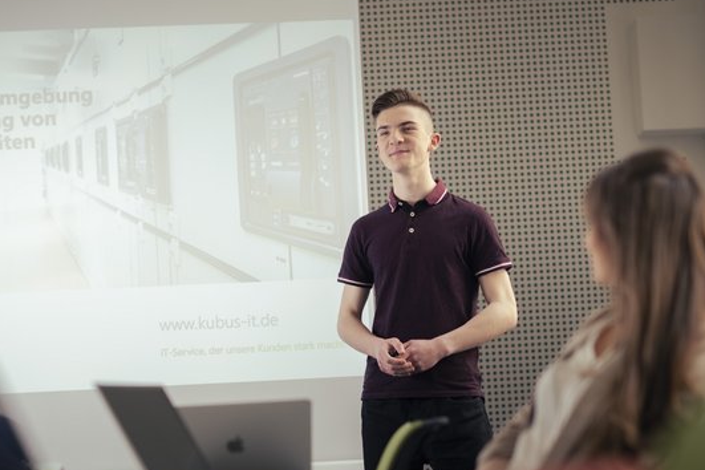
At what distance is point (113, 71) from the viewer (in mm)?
5131

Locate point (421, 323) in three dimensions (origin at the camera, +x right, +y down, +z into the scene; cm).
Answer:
(23, 29, 394)

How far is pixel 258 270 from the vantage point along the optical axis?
197 inches

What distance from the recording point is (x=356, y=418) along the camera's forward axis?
4.93m

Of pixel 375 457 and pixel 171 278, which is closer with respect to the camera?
pixel 375 457

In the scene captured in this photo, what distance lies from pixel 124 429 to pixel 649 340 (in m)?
1.16

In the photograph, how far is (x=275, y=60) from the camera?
202 inches

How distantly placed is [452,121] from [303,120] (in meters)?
0.66

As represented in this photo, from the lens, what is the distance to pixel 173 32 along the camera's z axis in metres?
5.14

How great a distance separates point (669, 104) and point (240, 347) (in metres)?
2.16

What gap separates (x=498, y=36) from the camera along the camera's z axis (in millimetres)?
5241

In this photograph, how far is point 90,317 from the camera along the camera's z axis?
4988 mm

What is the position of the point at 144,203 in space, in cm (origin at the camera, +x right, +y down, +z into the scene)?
(-90, -13, 509)

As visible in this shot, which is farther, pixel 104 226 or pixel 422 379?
pixel 104 226

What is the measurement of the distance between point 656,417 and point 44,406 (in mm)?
3846

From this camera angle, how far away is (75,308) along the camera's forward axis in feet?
16.4

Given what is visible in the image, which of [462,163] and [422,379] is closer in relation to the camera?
[422,379]

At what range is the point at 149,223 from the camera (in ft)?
16.6

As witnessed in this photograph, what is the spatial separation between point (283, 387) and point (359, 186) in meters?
0.91

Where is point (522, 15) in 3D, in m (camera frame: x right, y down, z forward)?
(0.75, -0.97, 5.25)

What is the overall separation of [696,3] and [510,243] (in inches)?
54.1
